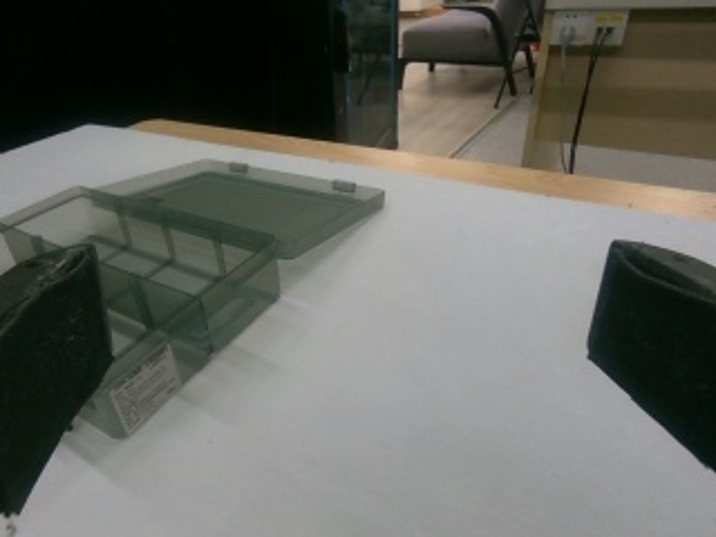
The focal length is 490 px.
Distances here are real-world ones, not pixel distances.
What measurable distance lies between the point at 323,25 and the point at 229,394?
1.148 m

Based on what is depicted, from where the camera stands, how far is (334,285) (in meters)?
0.308

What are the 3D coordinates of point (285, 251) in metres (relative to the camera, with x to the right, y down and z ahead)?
(-0.047, -0.011, 0.306)

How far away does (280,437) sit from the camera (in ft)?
0.695

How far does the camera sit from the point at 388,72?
1.674m

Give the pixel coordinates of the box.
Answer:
(117, 262)

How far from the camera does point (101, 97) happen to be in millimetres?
905

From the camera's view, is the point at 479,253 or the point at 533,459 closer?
the point at 533,459

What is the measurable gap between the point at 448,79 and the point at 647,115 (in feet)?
8.325

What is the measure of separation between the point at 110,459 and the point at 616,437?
8.31 inches

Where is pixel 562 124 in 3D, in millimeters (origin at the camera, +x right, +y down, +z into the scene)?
(585, -416, 1458)

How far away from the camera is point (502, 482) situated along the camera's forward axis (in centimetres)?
18.9

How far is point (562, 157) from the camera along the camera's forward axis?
4.847 feet

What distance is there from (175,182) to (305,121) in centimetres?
93.4

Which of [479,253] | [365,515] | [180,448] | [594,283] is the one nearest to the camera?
[365,515]

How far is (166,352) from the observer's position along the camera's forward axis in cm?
21.9

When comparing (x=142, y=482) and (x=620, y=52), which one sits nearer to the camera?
(x=142, y=482)

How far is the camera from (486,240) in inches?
13.56
